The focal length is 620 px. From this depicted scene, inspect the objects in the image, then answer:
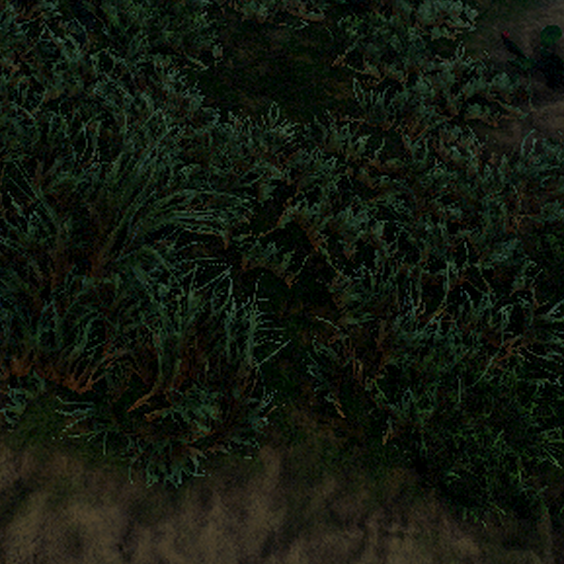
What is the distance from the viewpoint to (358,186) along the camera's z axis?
2.91 metres

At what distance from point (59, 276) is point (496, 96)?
290 cm

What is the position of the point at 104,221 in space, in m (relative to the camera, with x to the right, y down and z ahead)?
(-0.56, -0.21, 2.12)

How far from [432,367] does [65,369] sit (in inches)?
47.1

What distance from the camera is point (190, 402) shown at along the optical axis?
1.89 metres

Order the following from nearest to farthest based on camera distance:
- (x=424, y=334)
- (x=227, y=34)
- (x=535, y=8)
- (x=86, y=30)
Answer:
1. (x=424, y=334)
2. (x=86, y=30)
3. (x=227, y=34)
4. (x=535, y=8)

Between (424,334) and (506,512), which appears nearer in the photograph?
(506,512)

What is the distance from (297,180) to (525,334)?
1202mm

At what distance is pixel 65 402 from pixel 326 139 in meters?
1.86

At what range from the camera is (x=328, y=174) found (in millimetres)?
2789

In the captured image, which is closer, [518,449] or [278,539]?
[278,539]

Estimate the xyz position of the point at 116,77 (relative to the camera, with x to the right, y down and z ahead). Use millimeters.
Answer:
(-741, -943, 2841)

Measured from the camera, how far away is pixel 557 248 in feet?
9.11

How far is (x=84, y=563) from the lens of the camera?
1718 mm

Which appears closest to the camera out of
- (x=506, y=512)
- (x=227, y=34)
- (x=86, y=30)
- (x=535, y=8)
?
(x=506, y=512)

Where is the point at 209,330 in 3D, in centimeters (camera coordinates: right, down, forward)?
(-21, 13, 203)

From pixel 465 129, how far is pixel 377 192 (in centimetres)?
89

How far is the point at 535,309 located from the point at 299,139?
136 centimetres

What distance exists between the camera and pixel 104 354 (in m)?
2.02

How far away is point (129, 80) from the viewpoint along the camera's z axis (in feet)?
9.01

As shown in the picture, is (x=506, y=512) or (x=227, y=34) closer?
(x=506, y=512)

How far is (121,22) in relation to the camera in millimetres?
3126

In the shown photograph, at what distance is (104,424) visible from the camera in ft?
5.91
